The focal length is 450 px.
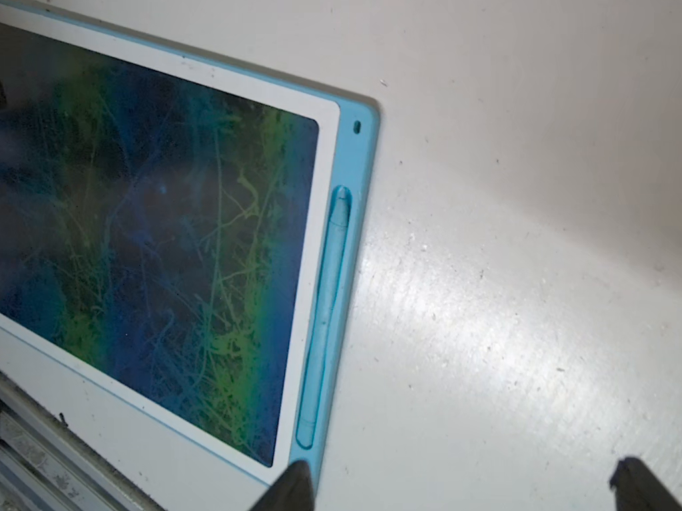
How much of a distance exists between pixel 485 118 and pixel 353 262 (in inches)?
3.16

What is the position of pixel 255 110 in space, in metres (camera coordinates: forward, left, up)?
(0.208, 0.035, 0.059)

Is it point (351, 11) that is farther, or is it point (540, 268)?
point (351, 11)

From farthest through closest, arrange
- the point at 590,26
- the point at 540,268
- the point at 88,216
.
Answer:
the point at 88,216, the point at 540,268, the point at 590,26

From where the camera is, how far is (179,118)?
0.231m

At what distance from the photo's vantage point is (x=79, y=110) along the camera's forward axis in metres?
0.265

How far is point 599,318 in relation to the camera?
0.491ft

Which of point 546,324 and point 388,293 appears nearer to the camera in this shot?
point 546,324

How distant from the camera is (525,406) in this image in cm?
17.1

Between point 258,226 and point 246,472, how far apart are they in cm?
12.4

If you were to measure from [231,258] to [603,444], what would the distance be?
0.181m

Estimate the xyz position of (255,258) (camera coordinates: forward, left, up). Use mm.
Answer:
(225, 37, -1)

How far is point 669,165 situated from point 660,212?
0.049 ft

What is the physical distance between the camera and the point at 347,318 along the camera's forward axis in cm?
20.9

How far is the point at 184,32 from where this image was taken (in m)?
0.222

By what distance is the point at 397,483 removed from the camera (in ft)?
0.696

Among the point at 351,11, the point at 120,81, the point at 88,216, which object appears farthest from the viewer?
the point at 88,216

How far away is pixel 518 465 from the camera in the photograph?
17.8 cm

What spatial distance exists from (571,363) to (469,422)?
0.051 m

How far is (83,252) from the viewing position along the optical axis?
0.932 ft

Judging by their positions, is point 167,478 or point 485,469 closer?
point 485,469

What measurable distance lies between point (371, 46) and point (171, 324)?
0.169m

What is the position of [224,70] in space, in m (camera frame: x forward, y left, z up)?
(0.214, 0.048, 0.077)
